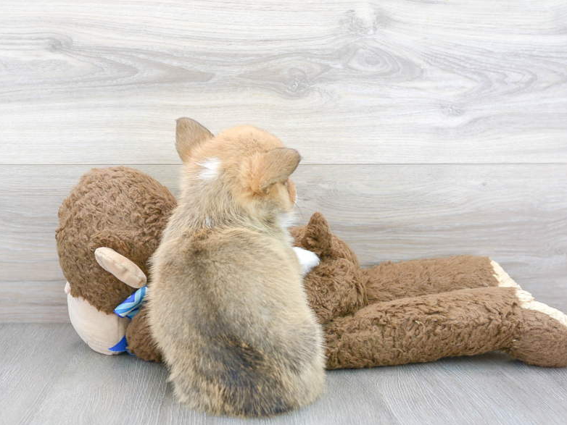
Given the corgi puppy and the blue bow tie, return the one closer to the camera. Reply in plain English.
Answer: Going with the corgi puppy.
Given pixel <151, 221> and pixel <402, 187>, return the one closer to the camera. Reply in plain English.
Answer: Going with pixel <151, 221>.
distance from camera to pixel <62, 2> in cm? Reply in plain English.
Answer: That's 64.7 cm.
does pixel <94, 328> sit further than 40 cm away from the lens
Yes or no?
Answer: yes
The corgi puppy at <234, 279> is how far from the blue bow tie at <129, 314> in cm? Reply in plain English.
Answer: It's about 16.1 cm.
